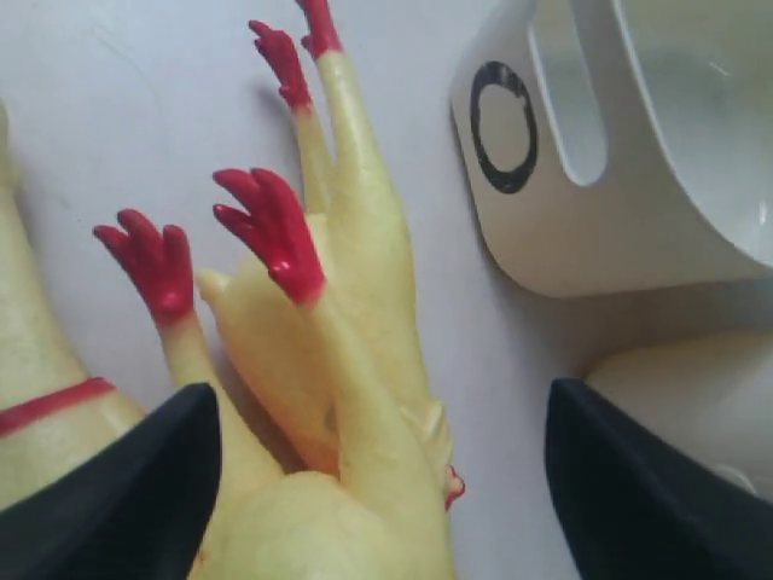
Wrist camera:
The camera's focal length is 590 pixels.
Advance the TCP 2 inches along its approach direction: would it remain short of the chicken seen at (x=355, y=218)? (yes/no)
Yes.
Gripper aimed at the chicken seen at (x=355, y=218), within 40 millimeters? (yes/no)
Yes.
